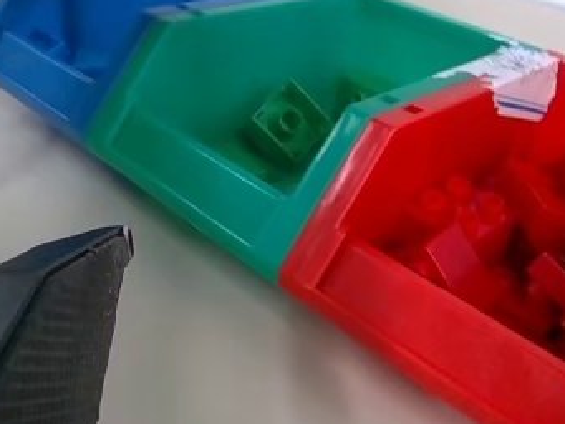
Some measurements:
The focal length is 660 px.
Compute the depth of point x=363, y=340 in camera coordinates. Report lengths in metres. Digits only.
0.208
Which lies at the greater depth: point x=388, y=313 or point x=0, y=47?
point x=0, y=47
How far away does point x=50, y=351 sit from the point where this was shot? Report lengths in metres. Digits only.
0.074
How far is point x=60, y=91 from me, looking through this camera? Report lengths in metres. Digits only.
0.300
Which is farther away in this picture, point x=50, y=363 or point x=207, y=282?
point x=207, y=282
